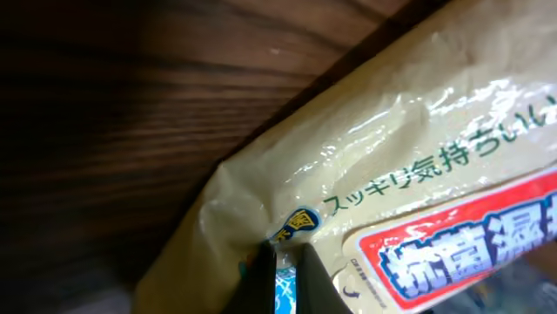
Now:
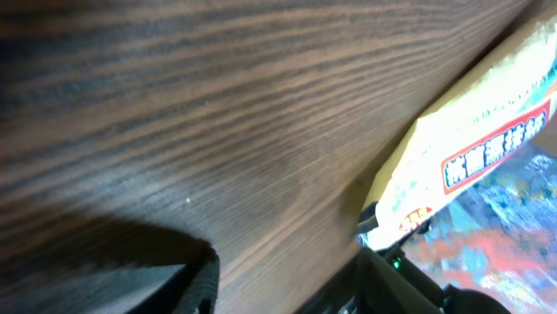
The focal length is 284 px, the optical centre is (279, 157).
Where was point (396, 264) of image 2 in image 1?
out of view
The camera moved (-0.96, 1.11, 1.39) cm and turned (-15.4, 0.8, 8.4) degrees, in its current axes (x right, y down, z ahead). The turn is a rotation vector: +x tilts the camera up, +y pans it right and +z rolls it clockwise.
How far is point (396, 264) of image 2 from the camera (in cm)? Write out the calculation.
Match in image 1: out of view, so can't triangulate
Depth by eye ≈ 32.6 cm
